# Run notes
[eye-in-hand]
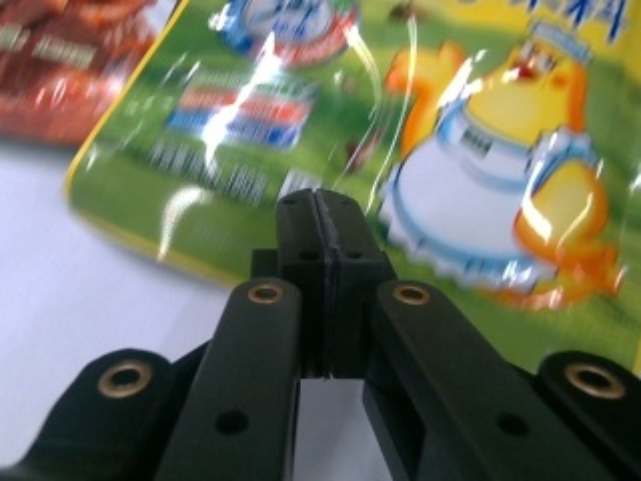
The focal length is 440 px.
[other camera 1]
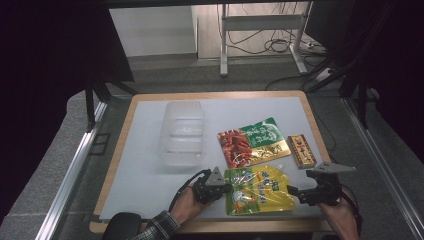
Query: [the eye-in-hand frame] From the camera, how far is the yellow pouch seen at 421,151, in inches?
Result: 4.3 inches
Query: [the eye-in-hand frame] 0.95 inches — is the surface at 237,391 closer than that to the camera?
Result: no
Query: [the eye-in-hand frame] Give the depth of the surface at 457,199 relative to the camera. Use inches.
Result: 4.2 inches
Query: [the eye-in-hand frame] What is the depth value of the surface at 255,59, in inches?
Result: 4.7 inches
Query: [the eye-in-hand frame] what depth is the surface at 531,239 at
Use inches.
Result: 4.2 inches
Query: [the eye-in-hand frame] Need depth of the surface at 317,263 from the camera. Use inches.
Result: 3.1 inches
